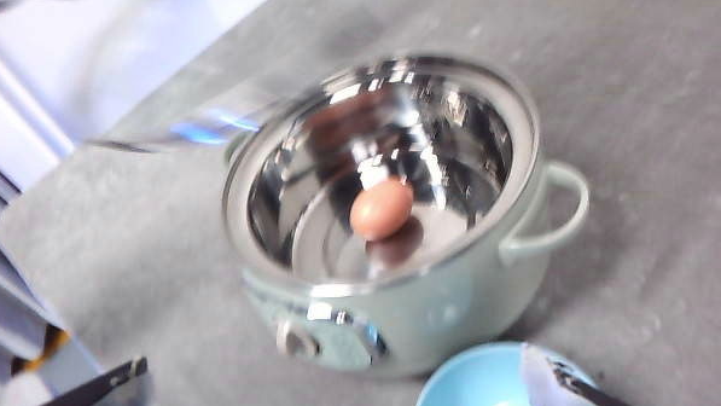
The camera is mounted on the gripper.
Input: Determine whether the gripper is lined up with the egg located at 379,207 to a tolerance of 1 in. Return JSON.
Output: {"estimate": false}
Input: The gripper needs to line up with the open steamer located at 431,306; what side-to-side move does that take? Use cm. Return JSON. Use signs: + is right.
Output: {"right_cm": 5.7}
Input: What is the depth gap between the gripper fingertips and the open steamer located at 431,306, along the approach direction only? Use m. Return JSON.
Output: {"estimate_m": 0.202}
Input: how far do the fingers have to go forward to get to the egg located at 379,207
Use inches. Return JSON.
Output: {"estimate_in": 12.2}
